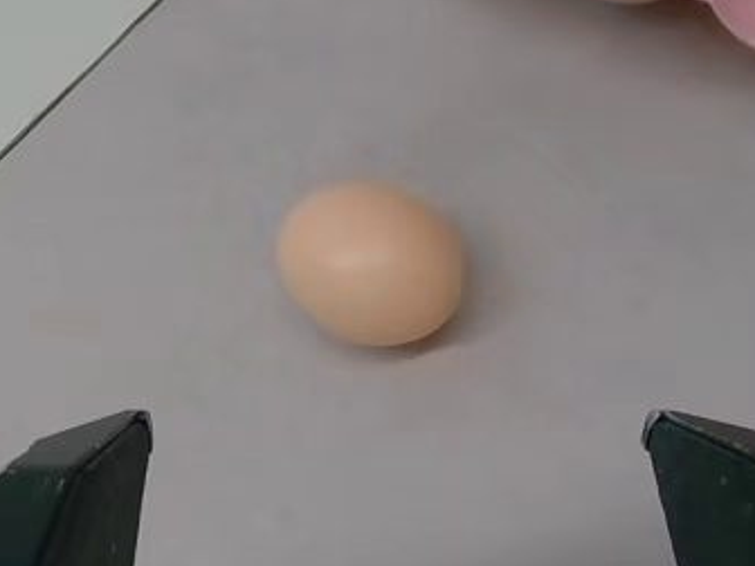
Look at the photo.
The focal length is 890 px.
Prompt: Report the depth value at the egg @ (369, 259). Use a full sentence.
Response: The camera is separated from the egg @ (369, 259) by 8.0 in.

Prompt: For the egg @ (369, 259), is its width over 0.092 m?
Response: nope

